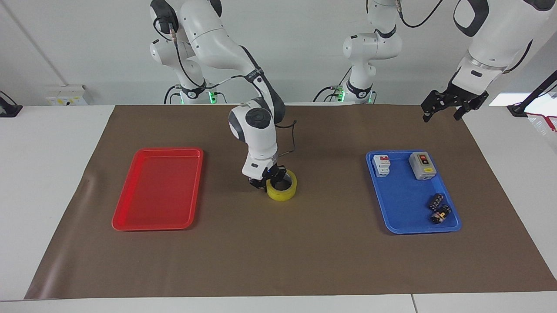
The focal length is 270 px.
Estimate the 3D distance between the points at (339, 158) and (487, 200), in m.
0.553
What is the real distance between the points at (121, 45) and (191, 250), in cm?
141.8
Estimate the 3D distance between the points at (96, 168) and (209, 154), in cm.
42.6
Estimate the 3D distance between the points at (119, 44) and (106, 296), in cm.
145.6
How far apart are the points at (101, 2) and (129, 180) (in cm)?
110.4
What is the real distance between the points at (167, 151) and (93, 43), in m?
1.103
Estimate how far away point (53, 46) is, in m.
1.613
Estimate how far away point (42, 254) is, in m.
0.833
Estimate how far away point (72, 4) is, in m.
1.427
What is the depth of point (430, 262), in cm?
84.5
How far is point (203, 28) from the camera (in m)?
0.722
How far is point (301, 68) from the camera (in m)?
1.846
